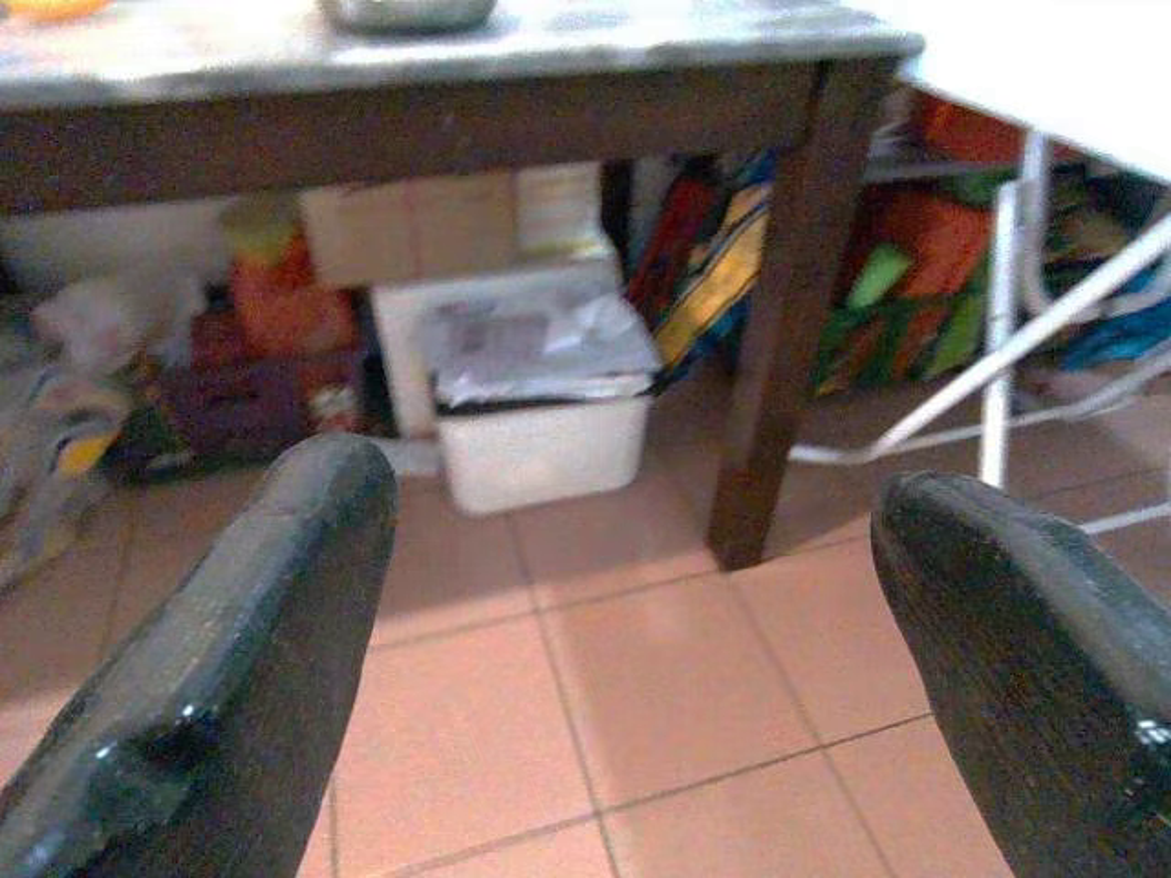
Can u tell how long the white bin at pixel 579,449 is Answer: ~10.9 inches
